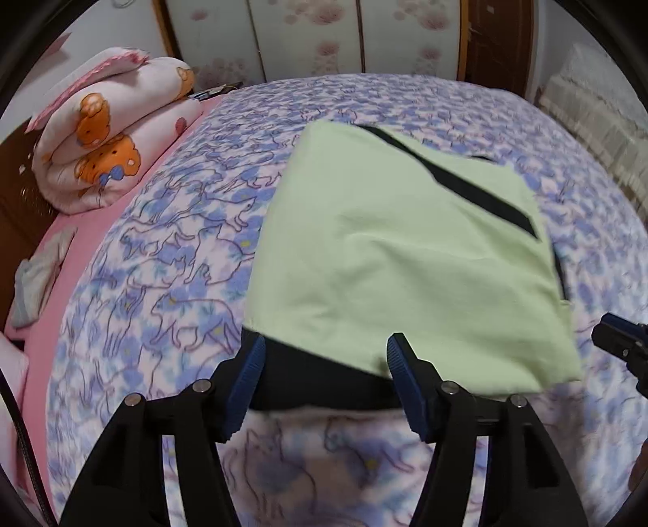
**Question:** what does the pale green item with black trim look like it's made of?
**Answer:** smooth woven fabric

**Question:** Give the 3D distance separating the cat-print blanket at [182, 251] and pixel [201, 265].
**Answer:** ~5.0 centimetres

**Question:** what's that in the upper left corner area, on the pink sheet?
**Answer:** a folded quilt with orange cartoon bears

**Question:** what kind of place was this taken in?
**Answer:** It looks like a bedroom, with the gripper over a bed.

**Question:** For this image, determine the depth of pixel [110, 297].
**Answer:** I'd estimate 27.7 centimetres.

